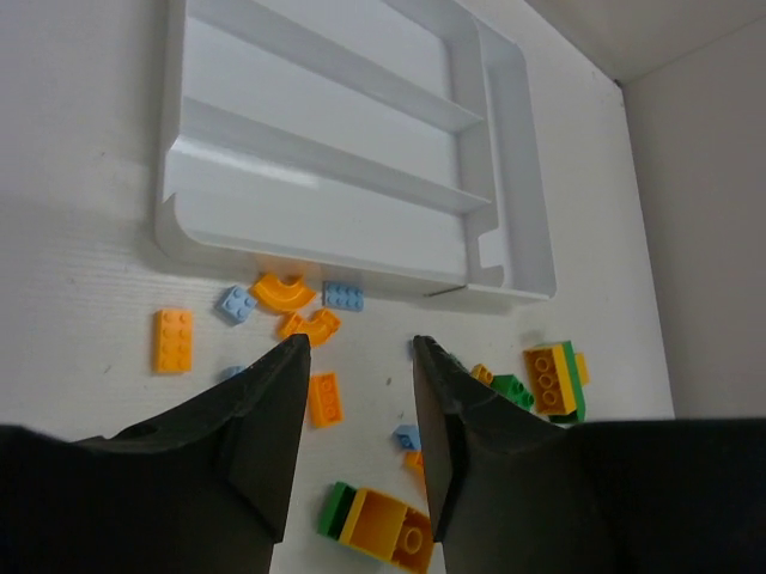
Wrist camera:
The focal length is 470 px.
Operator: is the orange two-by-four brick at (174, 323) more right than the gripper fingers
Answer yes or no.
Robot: No.
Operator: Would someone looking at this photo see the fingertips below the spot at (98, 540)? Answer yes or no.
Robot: No.
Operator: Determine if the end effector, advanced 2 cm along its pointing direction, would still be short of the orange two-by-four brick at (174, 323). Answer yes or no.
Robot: Yes.
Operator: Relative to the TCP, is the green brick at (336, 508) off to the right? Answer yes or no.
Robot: No.
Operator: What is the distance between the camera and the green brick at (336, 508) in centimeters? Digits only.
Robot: 27.5
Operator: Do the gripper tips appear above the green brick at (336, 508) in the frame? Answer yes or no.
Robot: Yes.
